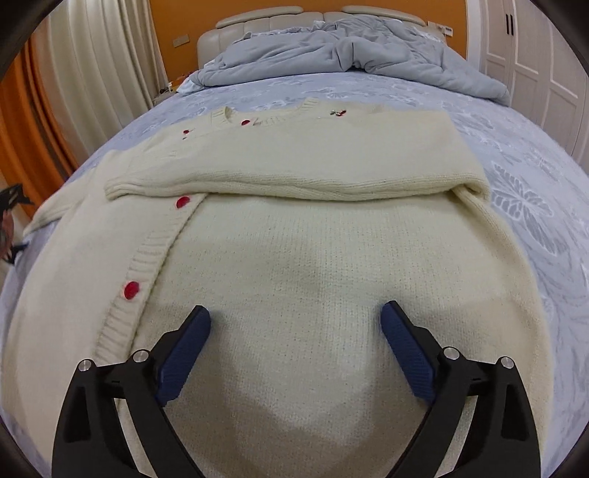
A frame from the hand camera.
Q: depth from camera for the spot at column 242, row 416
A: 0.072m
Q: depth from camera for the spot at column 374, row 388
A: 0.076m
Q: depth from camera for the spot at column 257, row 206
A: 0.155m
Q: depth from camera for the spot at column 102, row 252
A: 0.143m
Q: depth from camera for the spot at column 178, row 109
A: 0.516m
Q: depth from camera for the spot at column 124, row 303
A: 0.107m
